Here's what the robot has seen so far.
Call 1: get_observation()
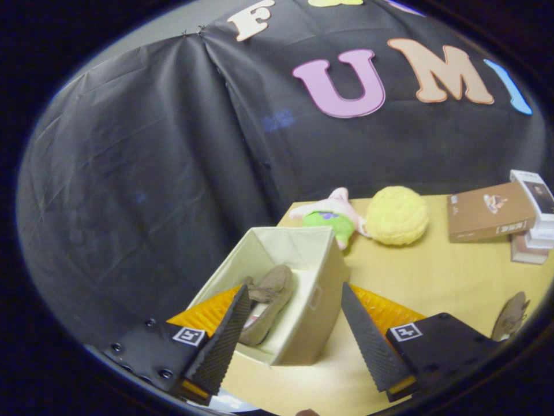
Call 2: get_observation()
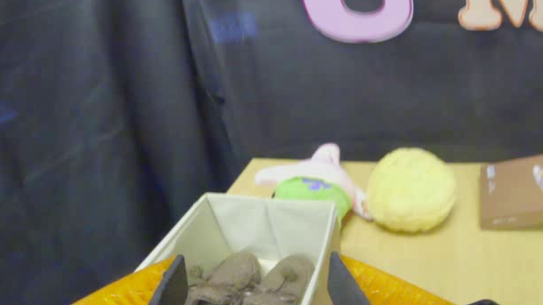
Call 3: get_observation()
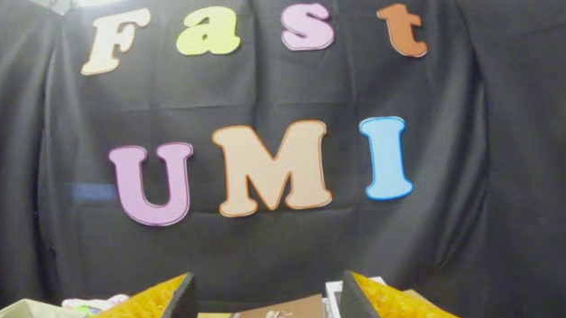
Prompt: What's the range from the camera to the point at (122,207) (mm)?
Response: 910 millimeters.

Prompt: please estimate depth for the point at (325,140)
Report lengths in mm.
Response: 957 millimeters.

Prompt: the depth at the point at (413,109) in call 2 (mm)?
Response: 688 millimeters.

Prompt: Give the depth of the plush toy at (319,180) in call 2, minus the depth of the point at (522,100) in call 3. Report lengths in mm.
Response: -251 millimeters.

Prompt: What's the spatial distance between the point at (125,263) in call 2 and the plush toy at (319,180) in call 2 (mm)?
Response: 593 millimeters.

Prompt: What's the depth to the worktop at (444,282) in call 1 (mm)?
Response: 238 millimeters.

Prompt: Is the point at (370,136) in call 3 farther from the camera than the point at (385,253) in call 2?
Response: Yes.

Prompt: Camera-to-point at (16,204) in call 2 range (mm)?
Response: 449 millimeters.

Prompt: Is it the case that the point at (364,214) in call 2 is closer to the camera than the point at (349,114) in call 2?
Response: Yes.

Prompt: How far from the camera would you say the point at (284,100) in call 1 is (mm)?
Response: 645 millimeters.

